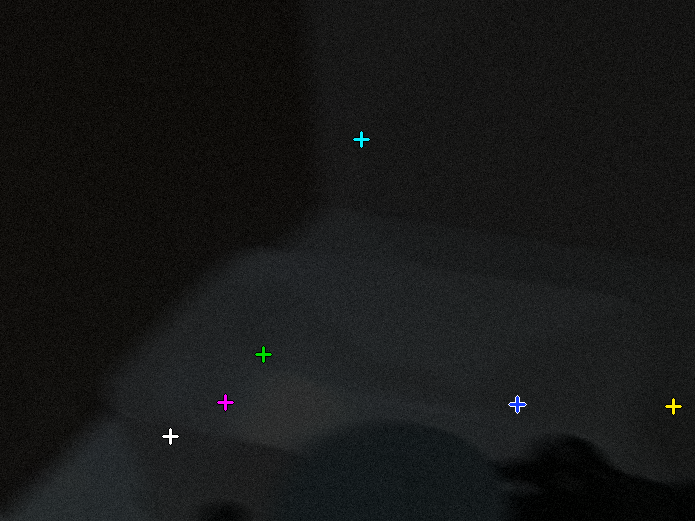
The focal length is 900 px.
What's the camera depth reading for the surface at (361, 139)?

Approx. 0.918 m

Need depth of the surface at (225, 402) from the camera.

Approx. 0.658 m

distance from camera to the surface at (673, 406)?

Approx. 0.665 m

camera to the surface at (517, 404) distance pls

Approx. 0.651 m

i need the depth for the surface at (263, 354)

Approx. 0.688 m

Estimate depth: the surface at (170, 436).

Approx. 0.506 m

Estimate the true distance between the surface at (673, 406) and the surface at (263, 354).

Approx. 0.313 m

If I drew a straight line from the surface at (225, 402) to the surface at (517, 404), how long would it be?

Approx. 0.212 m

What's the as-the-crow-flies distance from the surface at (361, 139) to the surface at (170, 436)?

Approx. 0.482 m

